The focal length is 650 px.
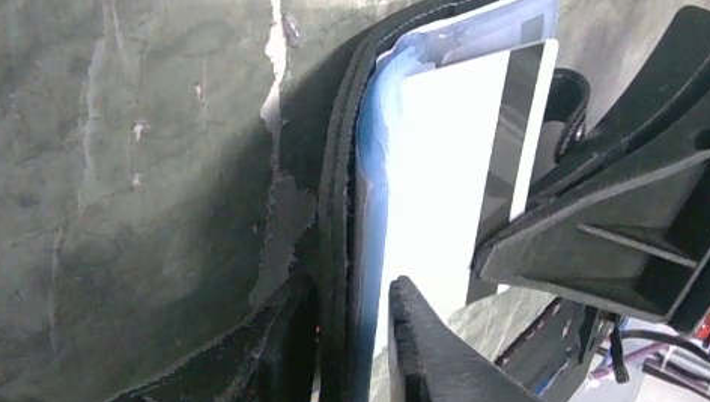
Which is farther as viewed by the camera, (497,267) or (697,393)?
(697,393)

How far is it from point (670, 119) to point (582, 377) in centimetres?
31.5

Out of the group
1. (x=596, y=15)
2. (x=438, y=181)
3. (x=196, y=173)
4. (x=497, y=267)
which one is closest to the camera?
(x=196, y=173)

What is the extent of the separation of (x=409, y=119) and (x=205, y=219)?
55mm

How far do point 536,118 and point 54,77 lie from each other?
143 mm

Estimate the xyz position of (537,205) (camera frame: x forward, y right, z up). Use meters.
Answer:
(0.201, 0.057, -0.001)

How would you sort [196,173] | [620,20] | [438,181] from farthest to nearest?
[620,20], [438,181], [196,173]

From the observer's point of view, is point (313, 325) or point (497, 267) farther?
point (497, 267)

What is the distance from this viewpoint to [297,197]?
149 mm

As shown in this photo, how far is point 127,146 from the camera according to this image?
0.110 m

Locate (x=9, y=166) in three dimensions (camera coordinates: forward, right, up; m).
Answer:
(0.095, -0.050, 0.005)

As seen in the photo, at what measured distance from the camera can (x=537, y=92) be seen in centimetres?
19.5

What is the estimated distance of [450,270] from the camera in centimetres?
19.0

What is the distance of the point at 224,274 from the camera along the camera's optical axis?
0.140 m

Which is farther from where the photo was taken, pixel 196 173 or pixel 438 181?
pixel 438 181

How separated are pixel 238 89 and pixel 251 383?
0.197 feet

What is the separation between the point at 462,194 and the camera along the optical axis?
0.599ft

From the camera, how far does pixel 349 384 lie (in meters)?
0.143

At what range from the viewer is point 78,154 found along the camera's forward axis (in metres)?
0.103

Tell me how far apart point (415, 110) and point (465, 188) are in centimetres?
3.7

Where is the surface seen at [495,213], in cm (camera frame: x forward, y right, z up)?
(19.7, 4.3, -0.4)

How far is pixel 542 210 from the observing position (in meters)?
0.198

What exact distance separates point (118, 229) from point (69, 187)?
0.013 m
